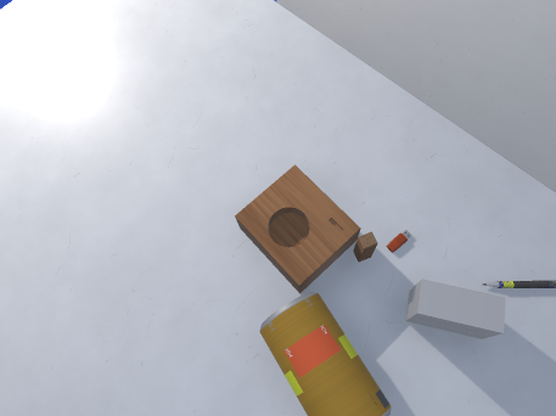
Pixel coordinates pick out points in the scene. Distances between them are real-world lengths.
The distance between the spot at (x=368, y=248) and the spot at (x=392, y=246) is 56 mm.
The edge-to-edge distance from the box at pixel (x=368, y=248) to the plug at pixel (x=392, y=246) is 20 mm.
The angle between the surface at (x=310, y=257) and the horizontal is 0 deg.
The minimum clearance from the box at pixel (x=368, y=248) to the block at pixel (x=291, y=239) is 6 mm.
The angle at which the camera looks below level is 70 deg.
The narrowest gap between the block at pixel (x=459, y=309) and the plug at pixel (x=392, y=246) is 41 mm.
